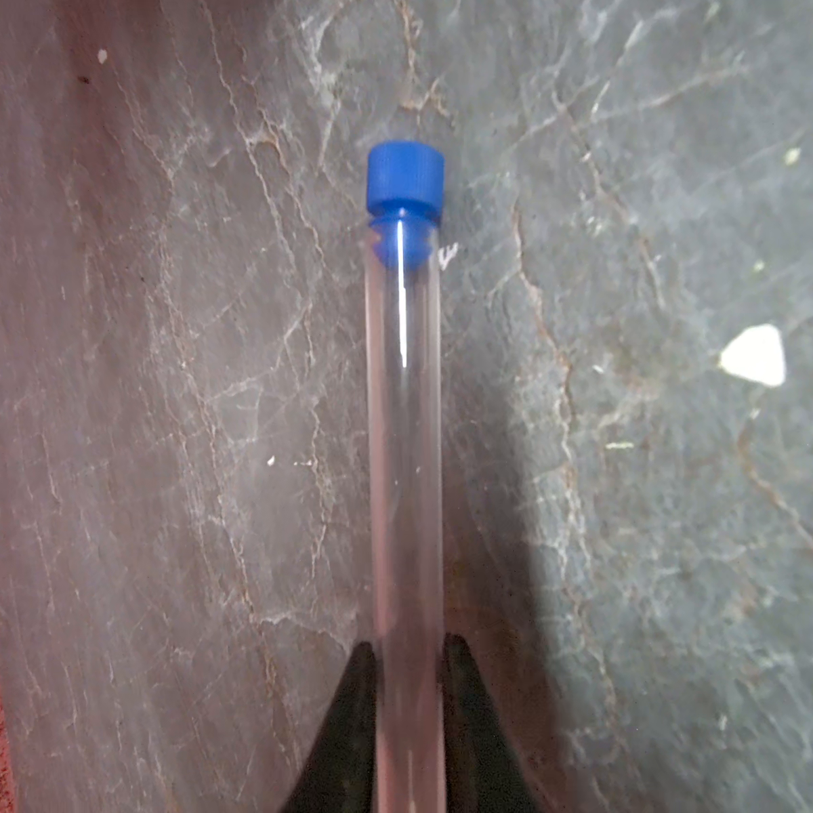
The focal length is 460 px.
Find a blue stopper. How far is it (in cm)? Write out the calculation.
Location: (408, 167)
Edge pixels: (367, 179), (443, 183)
Span in the image = √((443 − 367)² + (183 − 179)²) = 76 px
True span ≈ 1.5 cm
Depth = focal length × true span ÷ span in the image = 460 × 1.5 ÷ 76 = 9.1 cm
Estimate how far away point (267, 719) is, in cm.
15.3
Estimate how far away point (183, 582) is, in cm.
17.7
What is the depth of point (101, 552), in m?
0.218
